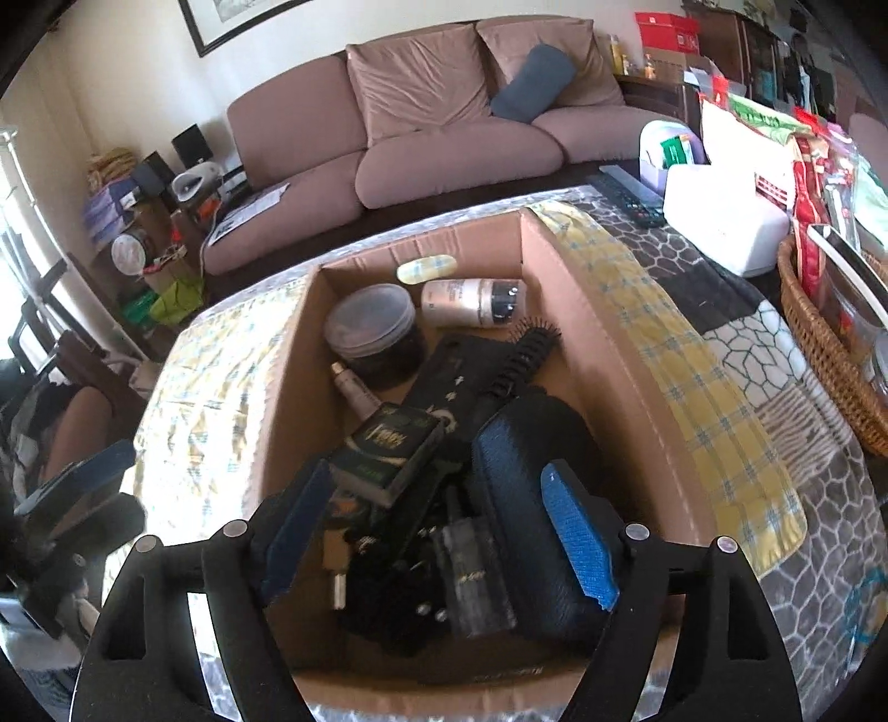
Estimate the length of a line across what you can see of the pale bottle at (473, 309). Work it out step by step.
Actual size ≈ 4.6 cm
Edge pixels: (473, 278), (473, 327)
Size in the image = 327 - 278 = 49 px
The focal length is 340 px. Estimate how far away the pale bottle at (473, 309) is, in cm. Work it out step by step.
Depth = focal length * actual size / size in the image = 340 * 4.6 / 49 = 31.9 cm
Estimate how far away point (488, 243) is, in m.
0.324
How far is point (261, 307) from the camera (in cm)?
48.3
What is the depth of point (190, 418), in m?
0.369
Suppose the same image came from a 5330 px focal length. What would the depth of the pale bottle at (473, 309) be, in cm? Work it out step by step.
Depth = focal length * actual size / size in the image = 5330 * 4.6 / 49 = 500.4 cm
